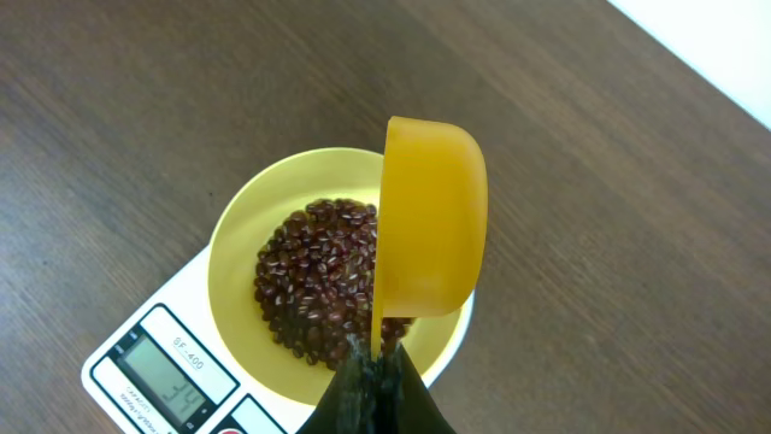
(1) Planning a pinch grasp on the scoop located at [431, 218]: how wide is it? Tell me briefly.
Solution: 30 mm
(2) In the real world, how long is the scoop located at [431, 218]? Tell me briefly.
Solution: 58 mm, roughly.
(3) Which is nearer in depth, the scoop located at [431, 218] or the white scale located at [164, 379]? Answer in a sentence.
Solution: It's the scoop.
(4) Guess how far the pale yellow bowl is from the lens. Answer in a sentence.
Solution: It's roughly 206 mm from the lens.
